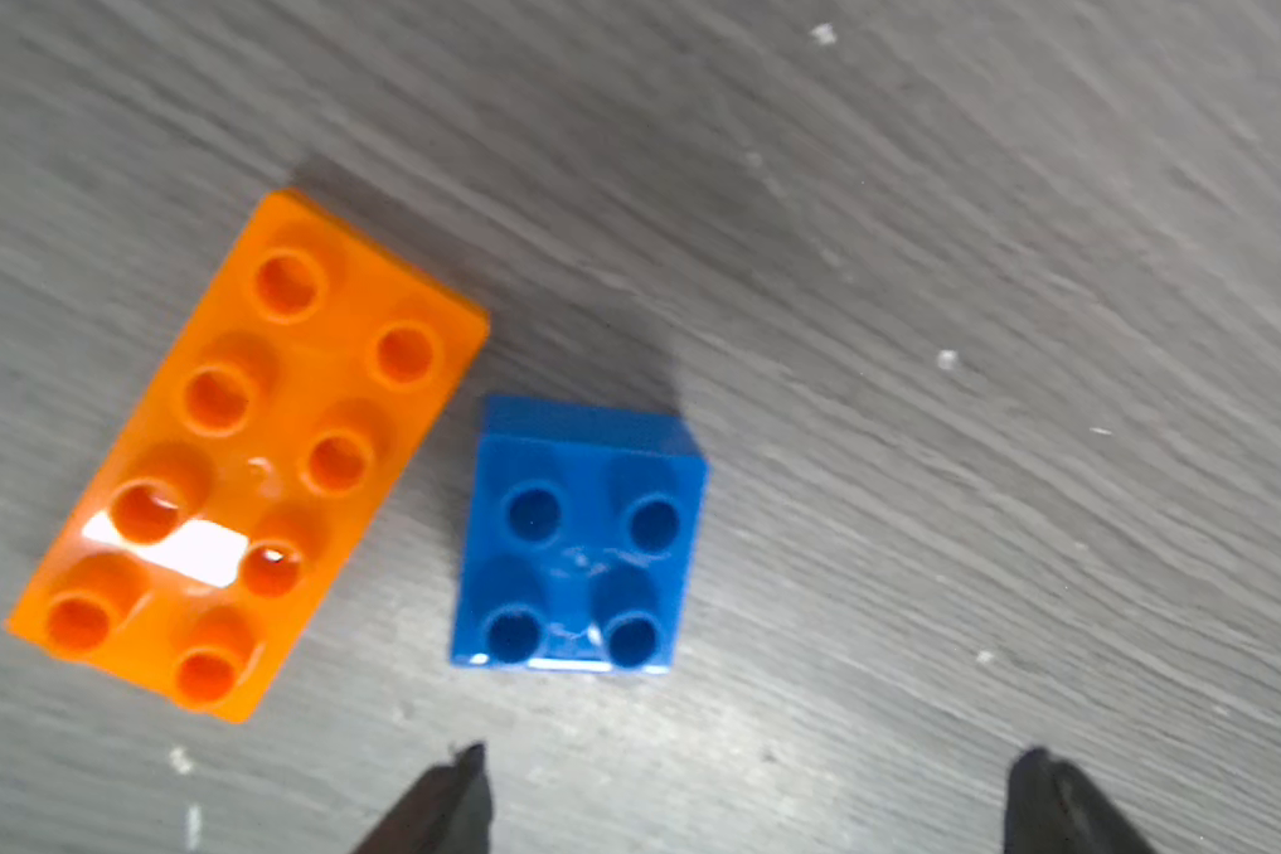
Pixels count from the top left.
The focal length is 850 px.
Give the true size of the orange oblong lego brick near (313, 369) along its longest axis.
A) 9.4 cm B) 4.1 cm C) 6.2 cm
C
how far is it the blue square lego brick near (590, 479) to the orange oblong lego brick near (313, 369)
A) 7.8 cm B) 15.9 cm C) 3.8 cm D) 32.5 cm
C
